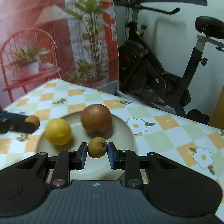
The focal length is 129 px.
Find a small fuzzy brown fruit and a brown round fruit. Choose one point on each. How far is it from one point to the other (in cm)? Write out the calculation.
Small fuzzy brown fruit: at (97, 147), depth ≈ 12.8 cm
Brown round fruit: at (96, 120), depth ≈ 24.4 cm
Offset across the image ≈ 2.3 cm
Depth offset = 24.4 − 12.8 = 11.6 cm
Distance = √(offset across the image² + depth offset²) = √(2.3² + 11.6²) = 11.8 cm
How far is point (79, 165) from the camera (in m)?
0.092
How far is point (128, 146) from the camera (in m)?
0.225
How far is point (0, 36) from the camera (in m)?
0.526
